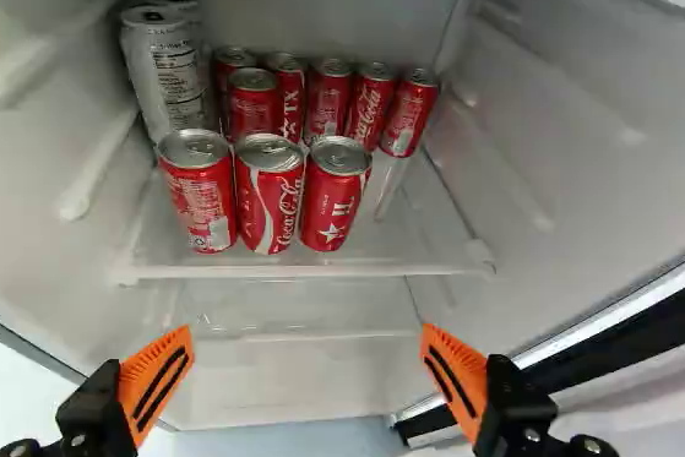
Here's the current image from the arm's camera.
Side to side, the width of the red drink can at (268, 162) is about 5.5 cm.
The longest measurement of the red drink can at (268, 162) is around 11.0 cm.
